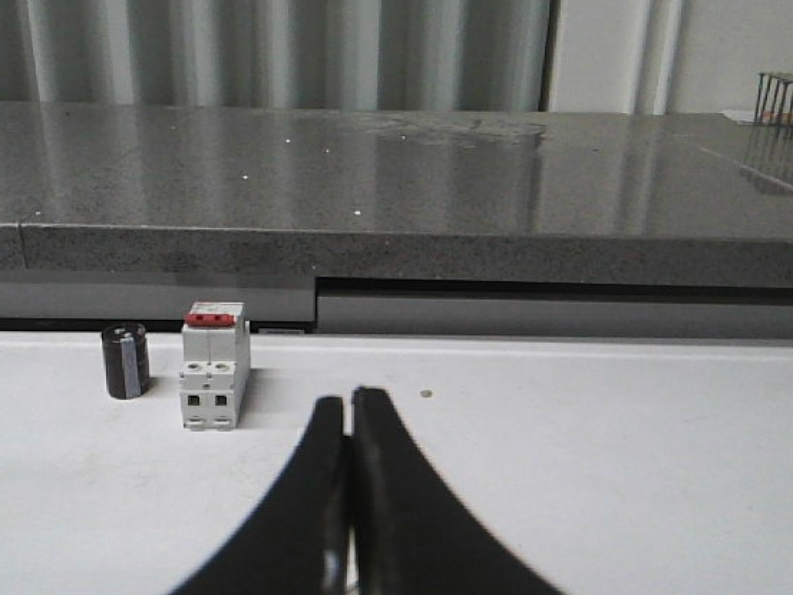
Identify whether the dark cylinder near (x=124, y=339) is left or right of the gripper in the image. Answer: Left, as far as I can tell.
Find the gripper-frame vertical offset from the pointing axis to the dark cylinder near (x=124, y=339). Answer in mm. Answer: Go 149 mm down.
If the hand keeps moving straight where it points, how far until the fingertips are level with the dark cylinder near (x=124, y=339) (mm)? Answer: About 325 mm along the axis.
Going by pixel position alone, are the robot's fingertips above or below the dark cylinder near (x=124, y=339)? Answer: The robot's fingertips appear below the dark cylinder near (x=124, y=339) in the picture.
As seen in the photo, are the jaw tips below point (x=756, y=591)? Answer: No.
